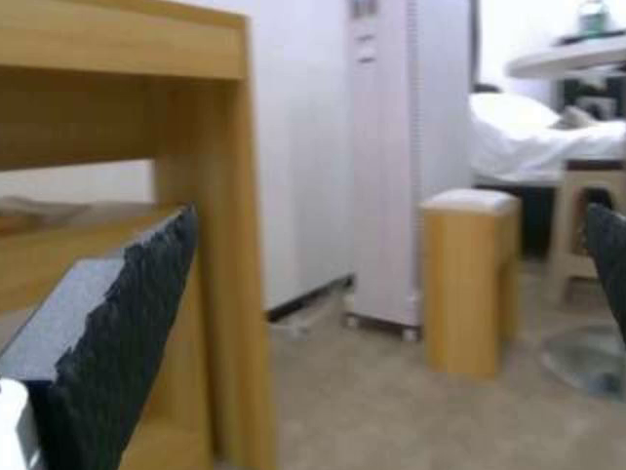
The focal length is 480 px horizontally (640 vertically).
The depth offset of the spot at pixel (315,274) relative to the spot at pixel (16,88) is 1.24 metres.
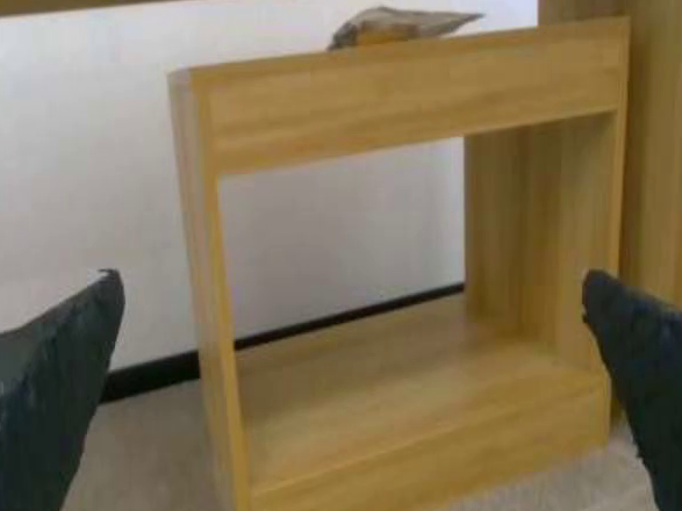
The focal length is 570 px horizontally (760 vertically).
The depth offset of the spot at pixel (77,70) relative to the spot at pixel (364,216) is -0.23 metres.
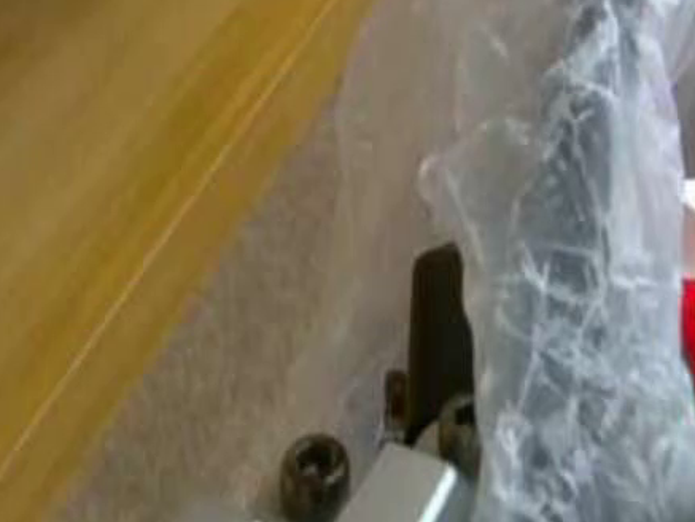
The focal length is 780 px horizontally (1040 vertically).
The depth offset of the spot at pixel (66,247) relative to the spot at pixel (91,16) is -0.09 metres.
